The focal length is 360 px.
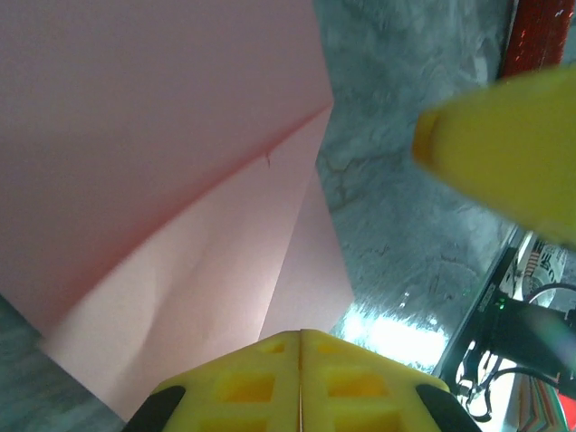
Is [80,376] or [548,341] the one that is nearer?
[80,376]

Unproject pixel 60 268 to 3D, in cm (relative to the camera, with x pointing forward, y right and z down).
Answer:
(8.0, -5.1, 1.2)

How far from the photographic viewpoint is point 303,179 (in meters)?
0.13

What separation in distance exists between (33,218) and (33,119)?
20 millimetres

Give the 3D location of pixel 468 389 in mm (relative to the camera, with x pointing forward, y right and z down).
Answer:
(321, 166, 160)

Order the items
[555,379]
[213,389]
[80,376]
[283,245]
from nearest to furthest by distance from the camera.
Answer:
[213,389] < [80,376] < [283,245] < [555,379]

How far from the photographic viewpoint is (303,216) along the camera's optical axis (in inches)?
5.41

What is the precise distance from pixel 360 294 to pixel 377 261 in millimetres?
20

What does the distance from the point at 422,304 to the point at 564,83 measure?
0.634ft

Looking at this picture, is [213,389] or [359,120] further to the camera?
[359,120]

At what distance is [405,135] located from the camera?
18.7 centimetres

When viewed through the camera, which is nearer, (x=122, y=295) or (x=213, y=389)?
(x=213, y=389)

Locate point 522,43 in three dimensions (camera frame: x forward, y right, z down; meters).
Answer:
(0.270, 0.182, -0.134)

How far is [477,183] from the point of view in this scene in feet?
0.28

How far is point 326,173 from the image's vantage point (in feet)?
0.47

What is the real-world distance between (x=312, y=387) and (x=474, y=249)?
298 mm

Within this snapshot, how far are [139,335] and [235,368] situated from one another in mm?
39

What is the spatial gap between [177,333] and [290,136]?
74 mm

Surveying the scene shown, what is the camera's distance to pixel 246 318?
124mm

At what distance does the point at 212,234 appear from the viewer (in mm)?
108

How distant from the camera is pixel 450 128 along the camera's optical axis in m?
0.09

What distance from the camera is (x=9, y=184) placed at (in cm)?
7.1

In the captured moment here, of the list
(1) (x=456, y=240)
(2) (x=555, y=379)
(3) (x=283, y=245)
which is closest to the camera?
(3) (x=283, y=245)
